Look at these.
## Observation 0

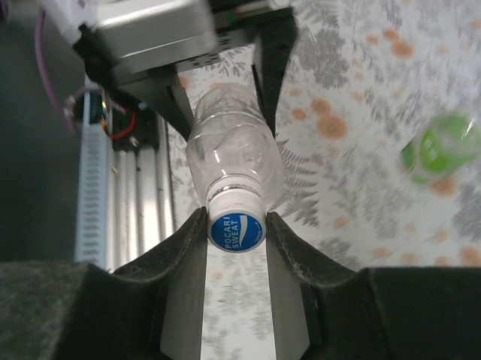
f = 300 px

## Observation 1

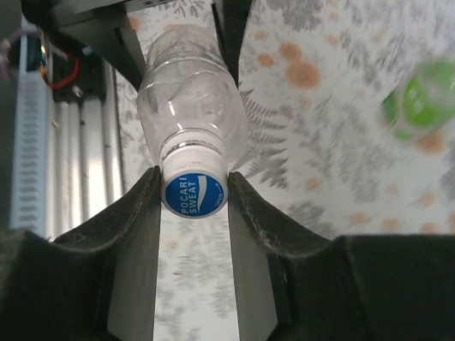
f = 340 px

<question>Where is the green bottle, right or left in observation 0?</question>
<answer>Right.</answer>
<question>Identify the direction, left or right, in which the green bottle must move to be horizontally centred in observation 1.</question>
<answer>Left.</answer>
